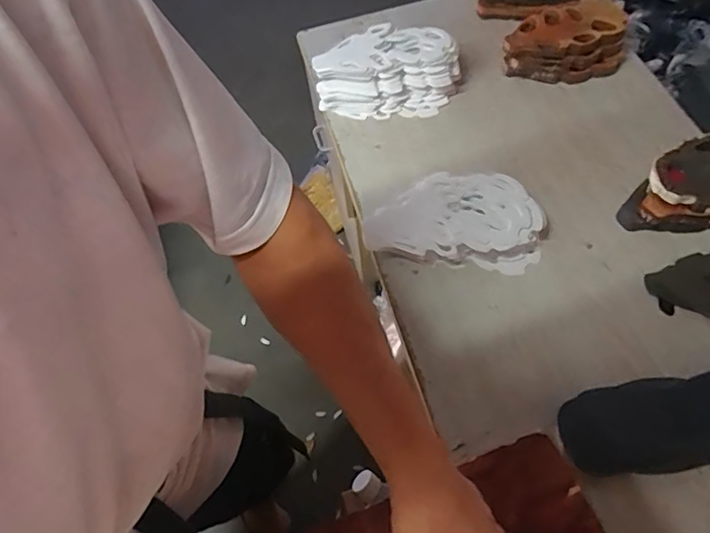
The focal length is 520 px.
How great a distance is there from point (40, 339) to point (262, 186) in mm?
164

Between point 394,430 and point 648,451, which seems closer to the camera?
point 394,430

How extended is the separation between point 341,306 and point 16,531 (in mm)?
228

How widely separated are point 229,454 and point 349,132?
1.866 ft

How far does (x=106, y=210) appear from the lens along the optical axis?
28.4 cm

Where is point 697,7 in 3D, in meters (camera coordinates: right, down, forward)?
(1.083, -0.820, 1.643)

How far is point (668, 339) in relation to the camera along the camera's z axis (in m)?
0.68

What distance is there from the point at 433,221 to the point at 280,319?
1.248 feet

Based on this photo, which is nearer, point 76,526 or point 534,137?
point 76,526

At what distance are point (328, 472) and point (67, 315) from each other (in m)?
1.14

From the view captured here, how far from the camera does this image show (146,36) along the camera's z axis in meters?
0.27

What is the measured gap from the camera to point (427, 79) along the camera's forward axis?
0.88 m

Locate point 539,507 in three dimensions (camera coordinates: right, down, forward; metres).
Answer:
(0.170, 0.222, 0.478)

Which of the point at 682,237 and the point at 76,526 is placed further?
the point at 682,237

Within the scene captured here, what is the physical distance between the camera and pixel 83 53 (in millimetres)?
237

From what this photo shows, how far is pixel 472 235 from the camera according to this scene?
712 millimetres

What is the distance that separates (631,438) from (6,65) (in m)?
0.68

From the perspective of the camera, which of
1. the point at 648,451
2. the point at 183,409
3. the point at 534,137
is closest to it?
the point at 183,409

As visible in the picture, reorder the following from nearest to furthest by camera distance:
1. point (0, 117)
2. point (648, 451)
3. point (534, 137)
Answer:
point (0, 117)
point (648, 451)
point (534, 137)

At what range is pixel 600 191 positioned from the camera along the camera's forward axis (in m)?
0.78

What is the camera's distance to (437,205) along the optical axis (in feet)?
2.43

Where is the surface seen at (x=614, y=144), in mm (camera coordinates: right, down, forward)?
(423, -199, 848)

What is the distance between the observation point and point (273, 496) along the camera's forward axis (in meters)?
1.27
